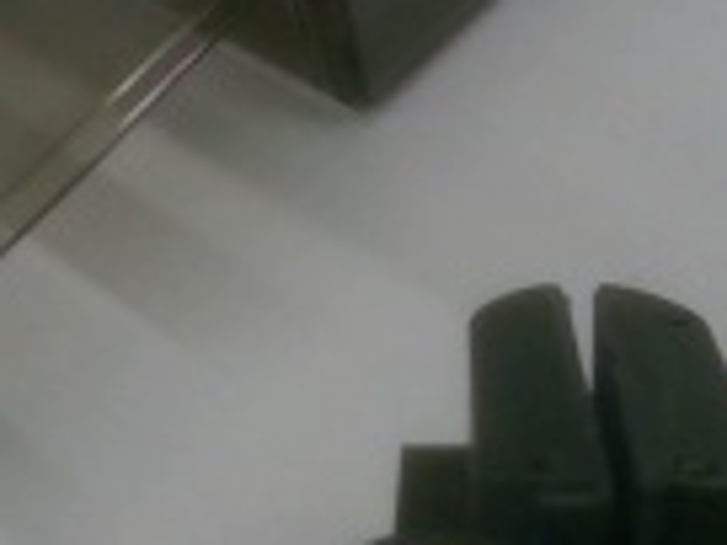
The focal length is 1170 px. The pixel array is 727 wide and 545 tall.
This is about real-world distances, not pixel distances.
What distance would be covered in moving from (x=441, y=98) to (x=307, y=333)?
53mm

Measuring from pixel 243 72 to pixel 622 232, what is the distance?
80 millimetres

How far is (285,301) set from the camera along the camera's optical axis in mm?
188

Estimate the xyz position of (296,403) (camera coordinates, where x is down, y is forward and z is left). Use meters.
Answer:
(0.020, 0.177, 0.010)

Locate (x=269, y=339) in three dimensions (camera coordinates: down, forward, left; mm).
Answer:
(11, 185, 14)

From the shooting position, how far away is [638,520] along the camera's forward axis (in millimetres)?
74

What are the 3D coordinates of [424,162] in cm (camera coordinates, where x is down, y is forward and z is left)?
(-1.9, 20.0, -1.1)

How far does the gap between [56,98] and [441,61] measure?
0.079m

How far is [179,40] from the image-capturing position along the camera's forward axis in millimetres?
173

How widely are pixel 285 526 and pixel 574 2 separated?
0.373 feet

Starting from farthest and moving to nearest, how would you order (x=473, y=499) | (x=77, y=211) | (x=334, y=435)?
(x=77, y=211)
(x=334, y=435)
(x=473, y=499)

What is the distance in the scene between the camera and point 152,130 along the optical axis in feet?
0.712

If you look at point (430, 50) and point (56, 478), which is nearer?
point (56, 478)

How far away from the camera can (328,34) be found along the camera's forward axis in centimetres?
19.8

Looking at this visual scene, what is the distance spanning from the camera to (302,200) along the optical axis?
0.658 ft

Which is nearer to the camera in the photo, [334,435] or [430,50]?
[334,435]

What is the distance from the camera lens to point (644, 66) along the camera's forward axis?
20.5 cm

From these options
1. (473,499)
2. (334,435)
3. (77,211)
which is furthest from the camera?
(77,211)

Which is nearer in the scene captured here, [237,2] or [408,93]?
[237,2]

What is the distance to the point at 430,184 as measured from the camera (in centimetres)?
19.8

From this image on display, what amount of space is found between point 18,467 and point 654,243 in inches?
4.08

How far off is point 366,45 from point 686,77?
2.23 inches

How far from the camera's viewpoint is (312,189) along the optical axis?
0.662 feet
